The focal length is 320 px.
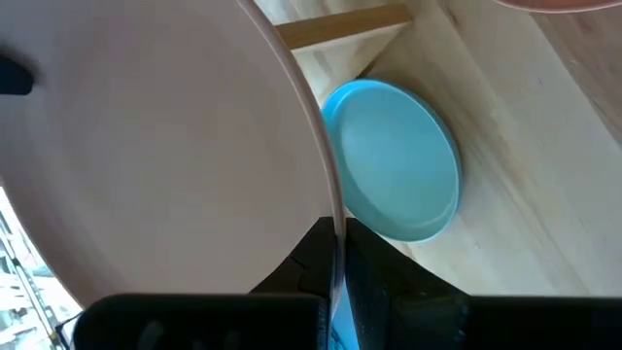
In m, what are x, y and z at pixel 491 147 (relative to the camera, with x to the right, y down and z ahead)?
(0.147, -0.025, 0.258)

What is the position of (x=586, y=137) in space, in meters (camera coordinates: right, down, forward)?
(0.181, -0.027, 0.206)

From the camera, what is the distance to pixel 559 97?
20.9cm

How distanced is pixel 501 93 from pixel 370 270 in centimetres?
22.5

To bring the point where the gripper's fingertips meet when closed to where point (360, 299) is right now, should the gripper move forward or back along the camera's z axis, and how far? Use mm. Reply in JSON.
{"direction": "back", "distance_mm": 28}

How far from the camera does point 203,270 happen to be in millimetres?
159

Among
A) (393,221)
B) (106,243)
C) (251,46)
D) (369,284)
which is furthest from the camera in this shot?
(393,221)

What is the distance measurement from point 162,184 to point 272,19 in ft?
1.066

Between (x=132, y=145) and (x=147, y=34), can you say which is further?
(x=132, y=145)

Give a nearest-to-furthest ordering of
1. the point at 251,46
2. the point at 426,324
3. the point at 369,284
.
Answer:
the point at 426,324, the point at 369,284, the point at 251,46

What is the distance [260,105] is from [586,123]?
0.217 m

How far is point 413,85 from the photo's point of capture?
0.948ft

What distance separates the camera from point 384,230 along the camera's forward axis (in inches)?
15.09

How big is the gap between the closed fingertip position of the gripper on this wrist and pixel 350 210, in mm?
311

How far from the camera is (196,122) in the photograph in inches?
5.27

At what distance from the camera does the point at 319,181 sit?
0.109m

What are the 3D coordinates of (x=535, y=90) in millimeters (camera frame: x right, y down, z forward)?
(155, -60, 217)

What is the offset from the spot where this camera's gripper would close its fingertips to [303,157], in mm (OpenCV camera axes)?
(-13, -26, 0)

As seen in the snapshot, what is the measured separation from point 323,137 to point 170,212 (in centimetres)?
11.0

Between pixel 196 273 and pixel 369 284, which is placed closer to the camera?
pixel 369 284

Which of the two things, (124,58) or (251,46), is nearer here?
(251,46)

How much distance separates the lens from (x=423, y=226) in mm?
339

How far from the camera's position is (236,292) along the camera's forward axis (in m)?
0.150

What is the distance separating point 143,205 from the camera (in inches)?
6.50

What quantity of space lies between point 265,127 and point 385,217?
0.984ft

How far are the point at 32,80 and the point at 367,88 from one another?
26.6 centimetres

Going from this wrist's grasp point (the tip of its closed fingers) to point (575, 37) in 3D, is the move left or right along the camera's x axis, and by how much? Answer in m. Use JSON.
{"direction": "right", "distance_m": 0.150}
